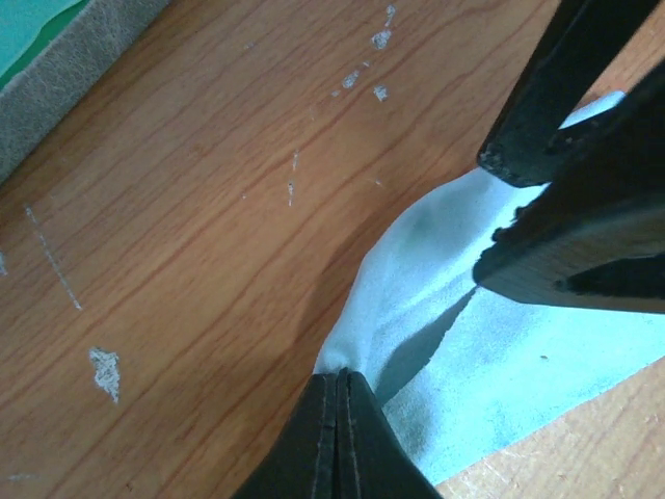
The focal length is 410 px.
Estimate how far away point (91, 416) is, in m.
0.094
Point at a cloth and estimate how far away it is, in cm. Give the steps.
Pixel: (470, 369)
Opposite edges: (385, 233), (558, 416)
Span in pixels = sqrt((558 - 385)^2 + (416 - 233)^2) = 252 px
Actual span ≈ 6.5 cm
Distance from the camera = focal length * actual span / span in pixels = 410 * 6.5 / 252 = 10.6 cm
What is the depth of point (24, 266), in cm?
9.8
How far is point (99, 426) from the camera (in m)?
0.094
